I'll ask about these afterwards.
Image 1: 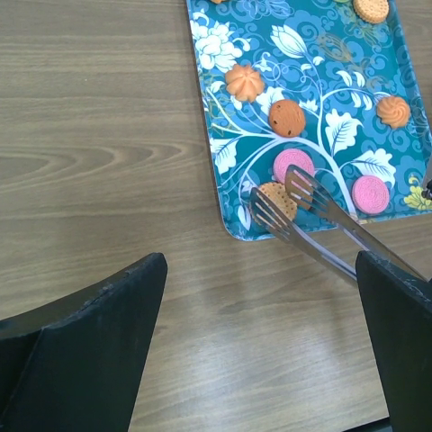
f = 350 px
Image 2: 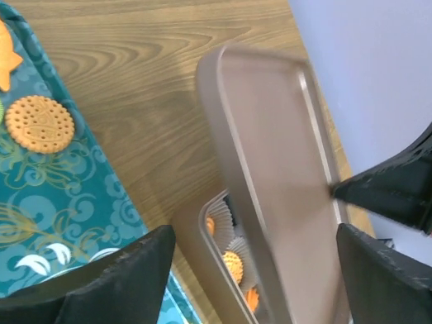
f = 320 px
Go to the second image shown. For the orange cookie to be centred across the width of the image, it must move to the right.
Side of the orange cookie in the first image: right.
